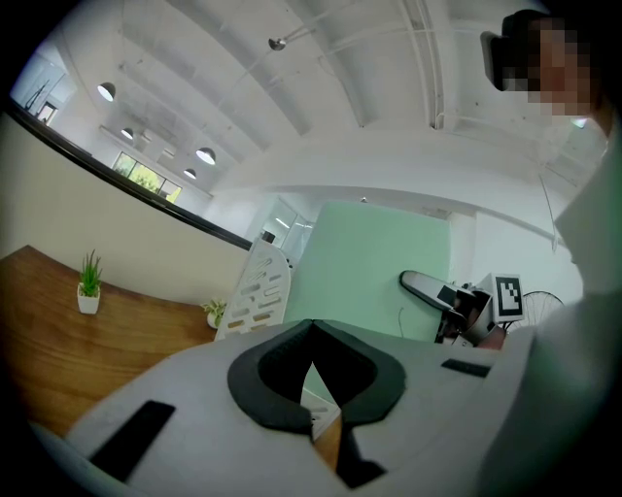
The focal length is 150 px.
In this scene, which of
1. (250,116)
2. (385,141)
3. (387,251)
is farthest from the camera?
(250,116)

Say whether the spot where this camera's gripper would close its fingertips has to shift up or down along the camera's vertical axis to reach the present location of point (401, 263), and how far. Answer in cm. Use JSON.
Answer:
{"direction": "up", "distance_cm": 3.0}

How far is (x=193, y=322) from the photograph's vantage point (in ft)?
1.097

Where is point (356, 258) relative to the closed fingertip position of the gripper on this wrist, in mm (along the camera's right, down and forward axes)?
(59, -36, 107)

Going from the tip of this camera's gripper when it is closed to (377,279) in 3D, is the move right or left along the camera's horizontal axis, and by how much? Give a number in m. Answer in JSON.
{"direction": "right", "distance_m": 0.086}

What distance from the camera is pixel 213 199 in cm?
510.7

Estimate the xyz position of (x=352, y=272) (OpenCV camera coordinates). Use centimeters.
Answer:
(6.0, 3.7, 21.1)

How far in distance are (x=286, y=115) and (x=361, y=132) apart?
1.600m

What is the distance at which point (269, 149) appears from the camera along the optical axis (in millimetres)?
3444

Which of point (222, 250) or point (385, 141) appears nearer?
point (222, 250)

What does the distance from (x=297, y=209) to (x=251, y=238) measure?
1615 mm

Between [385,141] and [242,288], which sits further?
[385,141]

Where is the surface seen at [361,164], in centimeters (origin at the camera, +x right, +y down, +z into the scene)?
(65.7, -111.1, 175.5)

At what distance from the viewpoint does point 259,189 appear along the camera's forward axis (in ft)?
9.965

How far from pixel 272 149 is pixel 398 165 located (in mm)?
3234

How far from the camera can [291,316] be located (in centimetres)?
20.3

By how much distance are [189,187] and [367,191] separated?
6.374 m

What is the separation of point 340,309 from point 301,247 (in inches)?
166.33

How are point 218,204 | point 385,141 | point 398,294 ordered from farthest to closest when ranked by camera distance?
point 218,204
point 385,141
point 398,294

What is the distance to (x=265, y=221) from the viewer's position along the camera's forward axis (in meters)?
3.299

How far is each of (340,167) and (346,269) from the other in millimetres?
2095

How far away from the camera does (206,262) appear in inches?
17.69

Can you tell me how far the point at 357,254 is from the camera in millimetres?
219

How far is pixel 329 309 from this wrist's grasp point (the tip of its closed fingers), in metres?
0.095

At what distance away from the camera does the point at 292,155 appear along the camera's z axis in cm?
272.2

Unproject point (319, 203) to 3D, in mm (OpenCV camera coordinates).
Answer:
(225, -1343, 4347)

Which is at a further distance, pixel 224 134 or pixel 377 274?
pixel 224 134
